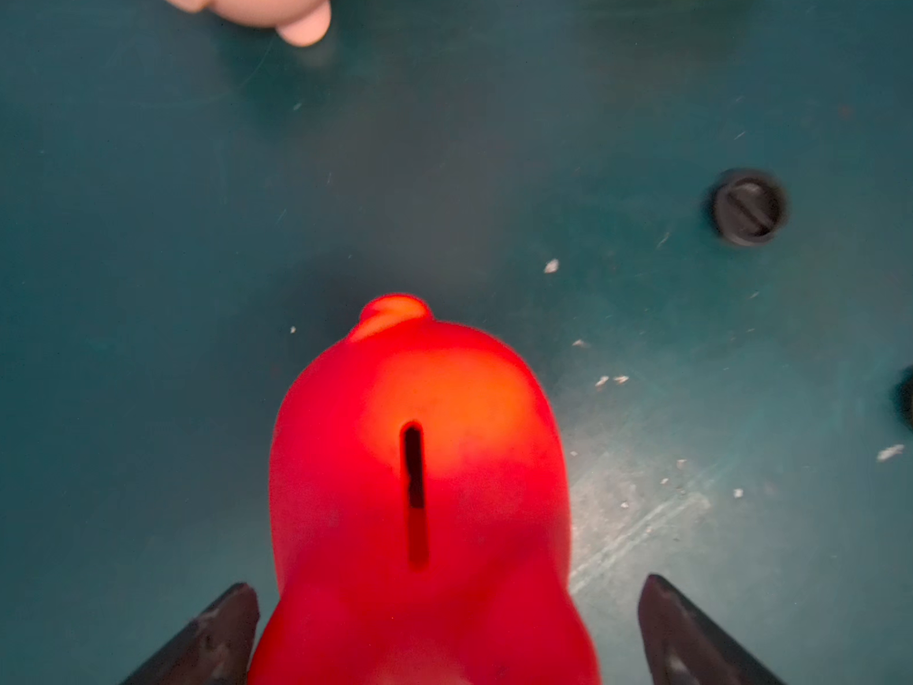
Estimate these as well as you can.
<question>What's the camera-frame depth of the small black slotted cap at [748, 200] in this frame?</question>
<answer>Around 191mm</answer>
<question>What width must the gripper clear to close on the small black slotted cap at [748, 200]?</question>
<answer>Around 37mm</answer>
